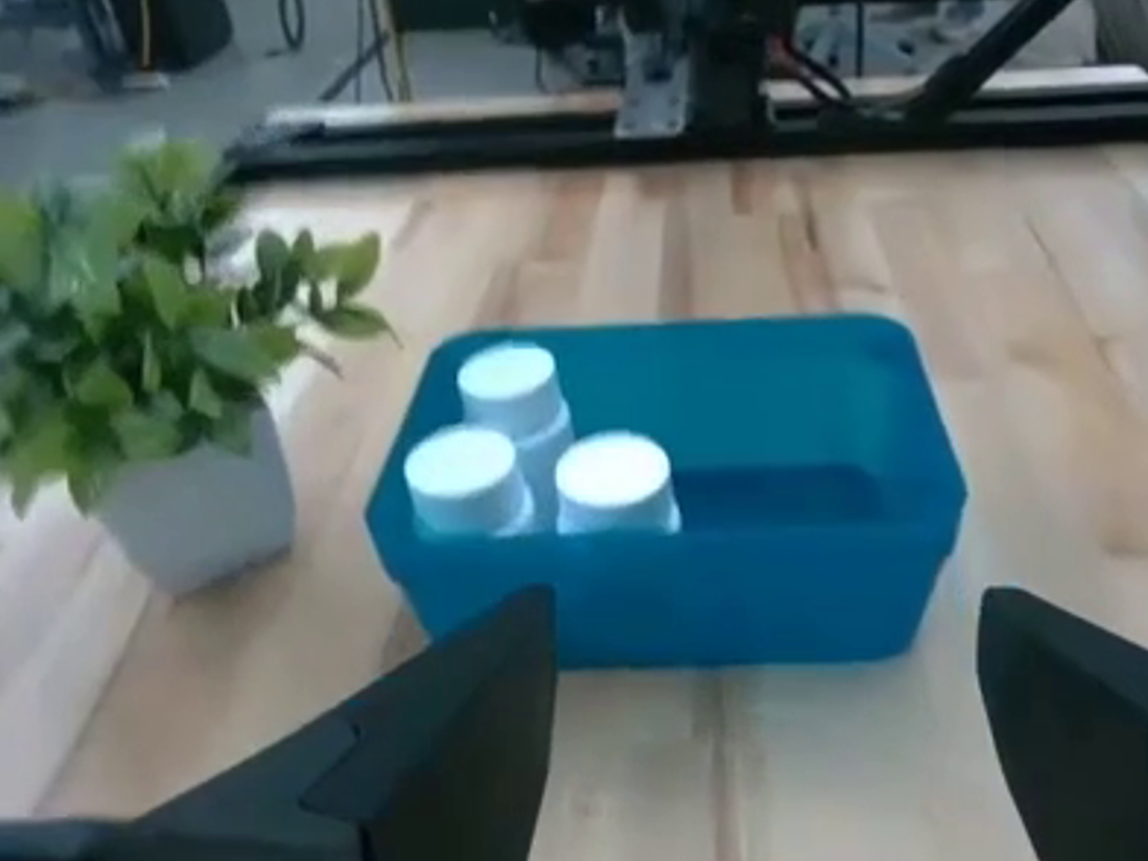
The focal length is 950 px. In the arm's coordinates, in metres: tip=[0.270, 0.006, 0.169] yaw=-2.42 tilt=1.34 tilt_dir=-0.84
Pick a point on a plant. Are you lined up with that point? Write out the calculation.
Plant: at (101, 352)
Spot straight below the gripper: below the image
Offset right in the image ≈ -0.196 m
Offset up in the image ≈ 0.183 m
Image right, in the arm's axes = (cos(yaw), sin(yaw)) = (cos(-2.42), sin(-2.42)) = (-0.751, -0.661)
Image up, in the arm's axes = (-sin(yaw), cos(yaw)) = (0.661, -0.751)
Move = offset right × image right + offset up × image up = -0.196 × (-0.751, -0.661) + 0.183 × (0.661, -0.751) = (0.268, -0.008) m
Goal = tip + move = (0.270, 0.006) + (0.268, -0.008) = (0.538, -0.002) m
Length of the move = √(0.268² + (-0.008)²) = 0.268 m
Lined up (within 0.02 m)? 0.268 ≥ 0.02, so no
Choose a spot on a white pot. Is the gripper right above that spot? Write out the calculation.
White pot: at (197, 508)
Spot straight below the gripper: below the image
Offset right in the image ≈ -0.193 m
Offset up in the image ≈ 0.194 m
Image right, in the arm's axes = (cos(yaw), sin(yaw)) = (cos(-2.42), sin(-2.42)) = (-0.751, -0.661)
Image up, in the arm's axes = (-sin(yaw), cos(yaw)) = (0.661, -0.751)
Move = offset right × image right + offset up × image up = -0.193 × (-0.751, -0.661) + 0.194 × (0.661, -0.751) = (0.273, -0.018) m
Goal = tip + move = (0.270, 0.006) + (0.273, -0.018) = (0.543, -0.012) m
Length of the move = √(0.273² + (-0.018)²) = 0.274 m
Lined up (within 0.02 m)? 0.274 ≥ 0.02, so no
